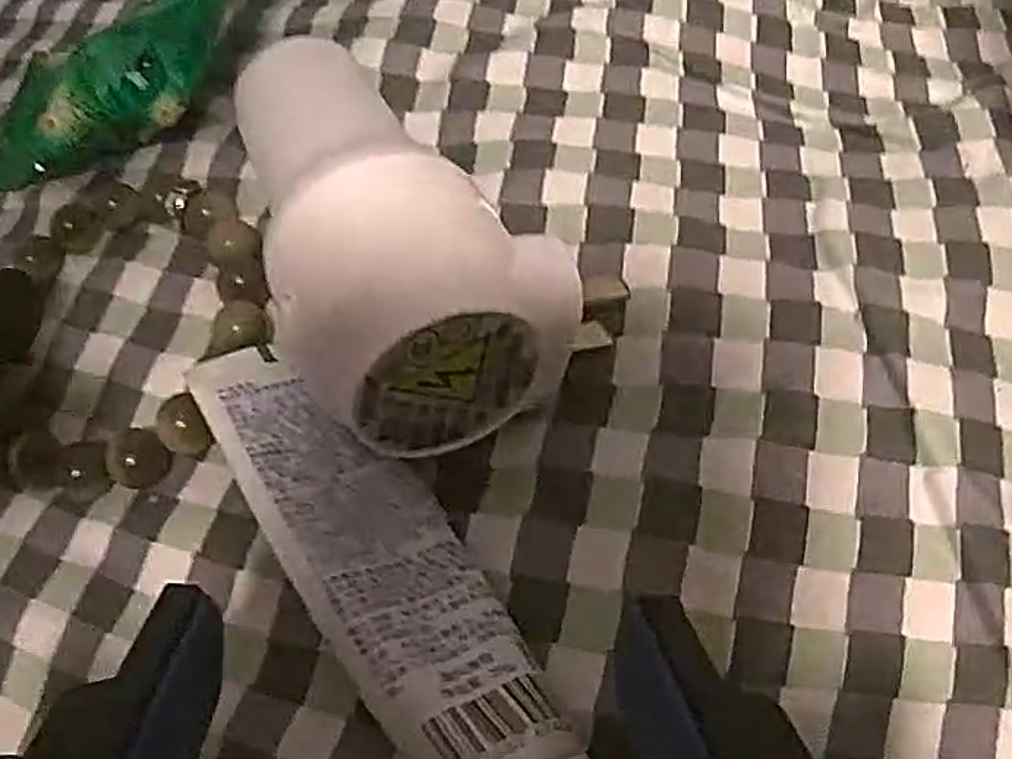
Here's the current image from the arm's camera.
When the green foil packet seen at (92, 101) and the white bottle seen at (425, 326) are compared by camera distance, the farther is the green foil packet.
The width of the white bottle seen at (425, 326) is 4.2 cm.
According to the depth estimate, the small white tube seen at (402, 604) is 13.3 cm from the camera.
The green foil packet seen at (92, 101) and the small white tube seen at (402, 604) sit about 14.9 cm from each other.
